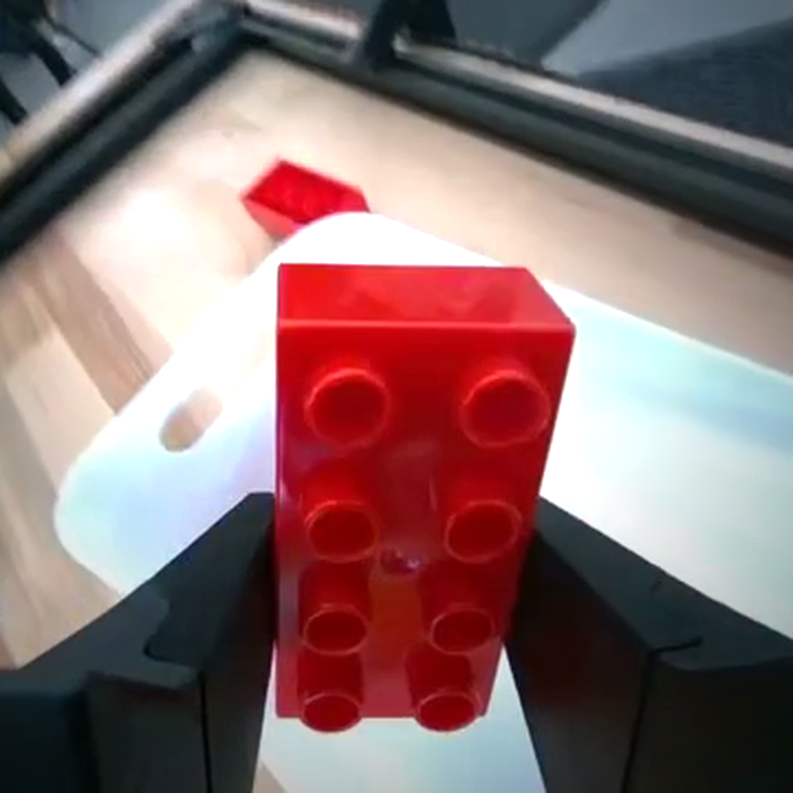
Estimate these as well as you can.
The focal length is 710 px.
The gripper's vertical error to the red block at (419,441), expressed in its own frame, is one inch up.
